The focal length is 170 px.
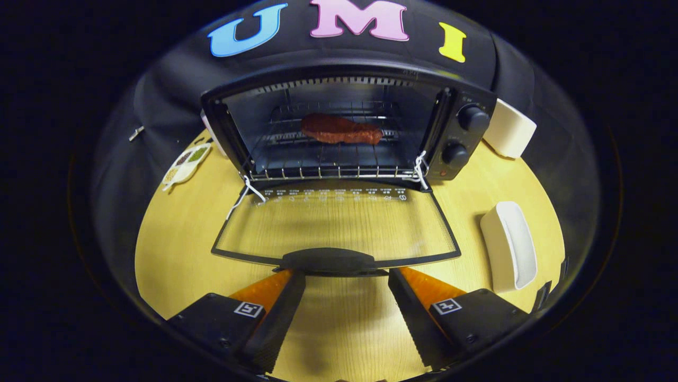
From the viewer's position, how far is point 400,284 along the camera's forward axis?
0.360ft

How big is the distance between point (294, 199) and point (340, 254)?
0.359 feet

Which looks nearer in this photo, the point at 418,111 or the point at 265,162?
the point at 418,111

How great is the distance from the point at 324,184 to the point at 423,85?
0.194 meters

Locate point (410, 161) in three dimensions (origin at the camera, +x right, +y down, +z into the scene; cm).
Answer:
(9.5, -6.2, 23.4)

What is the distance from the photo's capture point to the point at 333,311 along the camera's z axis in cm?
14.7

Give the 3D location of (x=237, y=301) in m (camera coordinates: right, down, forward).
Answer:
(-0.062, 0.068, 0.068)

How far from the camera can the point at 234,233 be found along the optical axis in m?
0.207

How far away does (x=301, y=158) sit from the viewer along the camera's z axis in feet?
0.862

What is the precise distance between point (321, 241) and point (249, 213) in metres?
0.119

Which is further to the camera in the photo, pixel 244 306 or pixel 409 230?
pixel 409 230

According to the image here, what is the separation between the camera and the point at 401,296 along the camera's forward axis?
4.01 inches

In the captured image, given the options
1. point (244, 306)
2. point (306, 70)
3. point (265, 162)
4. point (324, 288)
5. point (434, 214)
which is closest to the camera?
point (244, 306)

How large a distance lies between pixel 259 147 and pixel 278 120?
8.6cm

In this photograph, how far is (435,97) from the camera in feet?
0.441

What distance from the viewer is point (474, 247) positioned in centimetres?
18.0

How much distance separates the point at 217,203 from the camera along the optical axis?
0.239 m

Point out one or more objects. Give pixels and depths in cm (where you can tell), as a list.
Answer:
- toaster oven [465, 138]: 15.7 cm
- food [341, 129]
- door handle [328, 260]: 18.0 cm
- glass door [336, 222]
